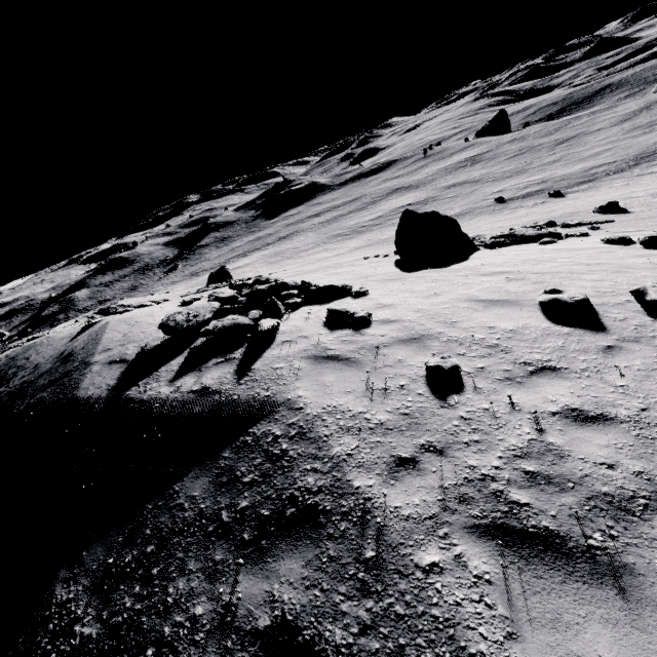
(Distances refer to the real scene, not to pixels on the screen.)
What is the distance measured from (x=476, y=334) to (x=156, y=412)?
6.30 m

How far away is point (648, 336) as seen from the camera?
555 cm

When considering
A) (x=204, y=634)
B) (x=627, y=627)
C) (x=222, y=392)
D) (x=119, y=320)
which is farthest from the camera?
(x=119, y=320)

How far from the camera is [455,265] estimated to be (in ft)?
39.5

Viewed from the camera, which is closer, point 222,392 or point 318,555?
point 318,555

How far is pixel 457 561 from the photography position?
2939 mm

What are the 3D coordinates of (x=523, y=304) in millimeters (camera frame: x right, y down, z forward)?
(4358, -540, 7359)

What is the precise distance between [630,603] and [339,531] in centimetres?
239

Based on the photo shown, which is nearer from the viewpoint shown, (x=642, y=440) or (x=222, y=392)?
(x=642, y=440)

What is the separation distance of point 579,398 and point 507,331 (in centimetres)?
213

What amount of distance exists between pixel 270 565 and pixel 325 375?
2.95 metres

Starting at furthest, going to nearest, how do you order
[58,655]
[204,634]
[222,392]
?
[222,392] > [58,655] > [204,634]

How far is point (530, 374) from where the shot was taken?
5.06 m

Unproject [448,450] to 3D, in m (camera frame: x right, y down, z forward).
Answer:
(1.46, 1.48, 4.00)

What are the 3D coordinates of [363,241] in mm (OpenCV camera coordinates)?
(4585, -11231, 42531)

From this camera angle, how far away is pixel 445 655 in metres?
2.46

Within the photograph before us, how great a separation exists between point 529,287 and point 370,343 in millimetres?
4694

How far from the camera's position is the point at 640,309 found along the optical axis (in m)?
6.44

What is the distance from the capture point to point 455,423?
4.36 metres

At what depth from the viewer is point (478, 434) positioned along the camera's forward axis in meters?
4.13

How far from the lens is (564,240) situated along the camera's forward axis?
14.3 m

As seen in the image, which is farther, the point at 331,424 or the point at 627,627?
the point at 331,424

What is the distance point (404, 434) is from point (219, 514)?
8.50 feet
